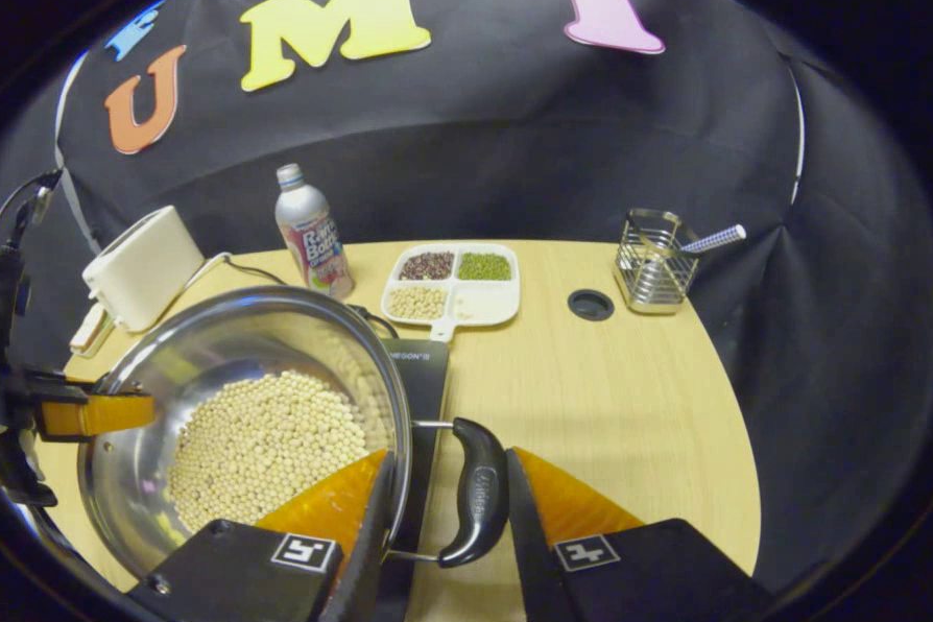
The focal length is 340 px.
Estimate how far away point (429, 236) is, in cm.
60.6
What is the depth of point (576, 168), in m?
0.46
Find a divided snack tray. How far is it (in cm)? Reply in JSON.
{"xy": [481, 301], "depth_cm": 36.4}
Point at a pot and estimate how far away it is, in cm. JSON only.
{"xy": [259, 332], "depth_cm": 22.5}
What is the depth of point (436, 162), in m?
0.49
